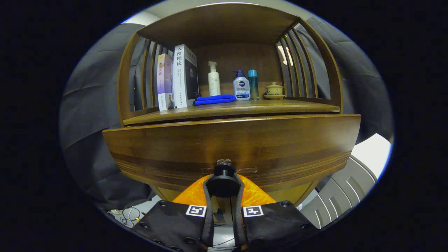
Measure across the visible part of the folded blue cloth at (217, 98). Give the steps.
Actual size ≈ 13.4 cm
Edge pixels: (194, 101), (235, 97)
Size in pixels = √((235 − 194)² + (101 − 97)²) = 41 px
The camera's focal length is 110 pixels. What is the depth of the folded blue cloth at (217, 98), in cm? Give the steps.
Depth = focal length × actual size ÷ size in pixels = 110 × 13.4 ÷ 41 = 36.0 cm
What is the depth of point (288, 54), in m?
0.32
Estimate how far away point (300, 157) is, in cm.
12.8
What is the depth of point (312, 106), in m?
0.17
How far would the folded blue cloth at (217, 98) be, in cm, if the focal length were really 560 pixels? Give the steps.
Depth = focal length × actual size ÷ size in pixels = 560 × 13.4 ÷ 41 = 183.0 cm
